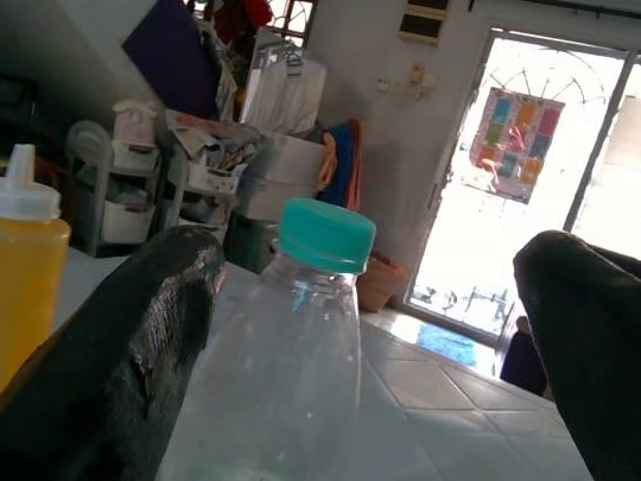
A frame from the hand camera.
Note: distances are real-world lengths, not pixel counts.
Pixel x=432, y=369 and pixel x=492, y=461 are 18.5 centimetres apart.
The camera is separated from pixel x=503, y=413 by 54.7 centimetres.
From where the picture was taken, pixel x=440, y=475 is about 39.1 centimetres away.
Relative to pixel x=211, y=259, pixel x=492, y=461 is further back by 34.5 centimetres.
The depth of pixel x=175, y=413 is 7.7 centimetres.
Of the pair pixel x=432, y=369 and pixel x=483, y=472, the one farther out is pixel x=432, y=369.
